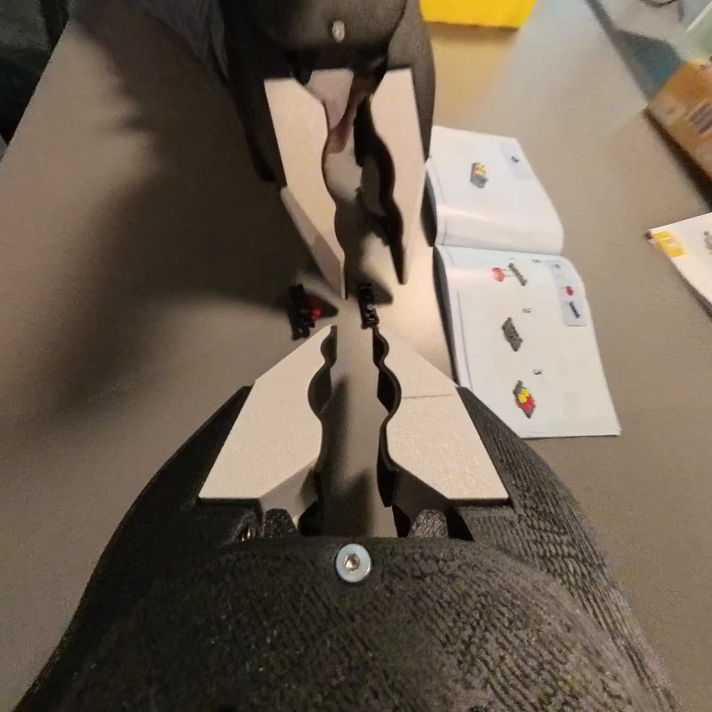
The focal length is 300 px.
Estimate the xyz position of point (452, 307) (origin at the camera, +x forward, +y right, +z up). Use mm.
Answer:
(190, 62, 31)

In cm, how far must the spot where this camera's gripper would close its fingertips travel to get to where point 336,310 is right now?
3.6

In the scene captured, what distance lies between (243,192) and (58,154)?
113mm

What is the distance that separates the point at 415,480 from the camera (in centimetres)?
6.7

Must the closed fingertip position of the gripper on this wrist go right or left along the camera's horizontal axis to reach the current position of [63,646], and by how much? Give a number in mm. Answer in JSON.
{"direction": "left", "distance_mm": 43}

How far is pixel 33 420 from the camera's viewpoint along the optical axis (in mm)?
136

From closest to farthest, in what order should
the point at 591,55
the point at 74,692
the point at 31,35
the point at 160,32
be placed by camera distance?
the point at 74,692
the point at 160,32
the point at 591,55
the point at 31,35

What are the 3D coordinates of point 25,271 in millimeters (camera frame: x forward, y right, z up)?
(159, -176, 45)

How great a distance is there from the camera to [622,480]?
17.7 cm

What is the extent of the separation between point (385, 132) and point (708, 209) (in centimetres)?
36.6

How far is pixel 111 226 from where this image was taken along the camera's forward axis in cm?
17.7

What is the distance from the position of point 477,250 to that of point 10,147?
30.7cm

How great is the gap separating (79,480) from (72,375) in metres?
0.051

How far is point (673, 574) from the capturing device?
0.533 feet

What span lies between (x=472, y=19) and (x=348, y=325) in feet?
1.357

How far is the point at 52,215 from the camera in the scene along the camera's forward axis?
6.80 inches

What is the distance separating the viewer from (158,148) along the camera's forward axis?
203 millimetres

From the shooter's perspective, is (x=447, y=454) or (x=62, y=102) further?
(x=62, y=102)

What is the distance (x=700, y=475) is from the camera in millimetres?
187

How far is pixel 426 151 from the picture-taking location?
0.514 feet

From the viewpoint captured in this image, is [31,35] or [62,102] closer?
[62,102]

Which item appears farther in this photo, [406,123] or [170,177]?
[170,177]

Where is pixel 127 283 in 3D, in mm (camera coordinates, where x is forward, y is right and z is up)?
(167, -127, 40)

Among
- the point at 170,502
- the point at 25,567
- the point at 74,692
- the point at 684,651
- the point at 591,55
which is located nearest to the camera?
the point at 74,692

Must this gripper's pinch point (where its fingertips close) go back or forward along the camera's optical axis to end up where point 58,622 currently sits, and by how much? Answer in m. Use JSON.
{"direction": "back", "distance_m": 0.038}

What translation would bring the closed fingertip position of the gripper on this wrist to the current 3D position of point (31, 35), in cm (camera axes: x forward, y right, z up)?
(98.1, -123.1, 120.2)

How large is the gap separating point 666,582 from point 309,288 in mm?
257
